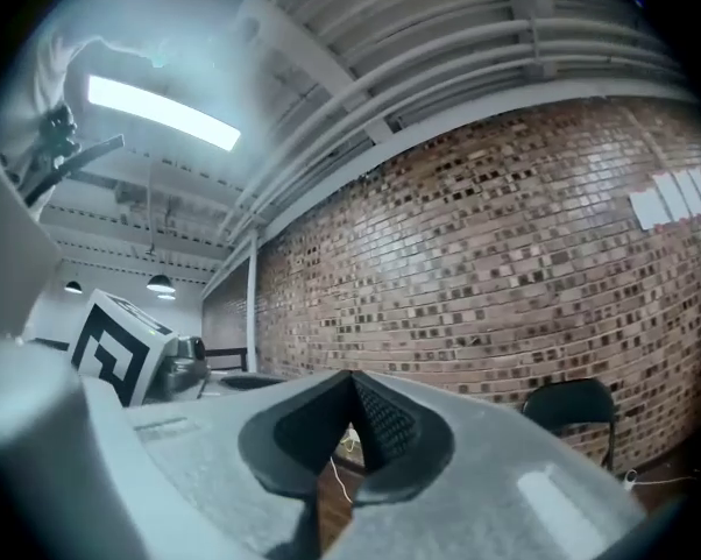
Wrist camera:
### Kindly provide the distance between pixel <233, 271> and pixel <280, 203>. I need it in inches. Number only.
68.9

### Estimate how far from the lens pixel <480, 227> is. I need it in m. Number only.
0.790

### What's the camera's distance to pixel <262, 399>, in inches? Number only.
2.7

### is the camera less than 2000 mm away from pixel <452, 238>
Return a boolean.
true

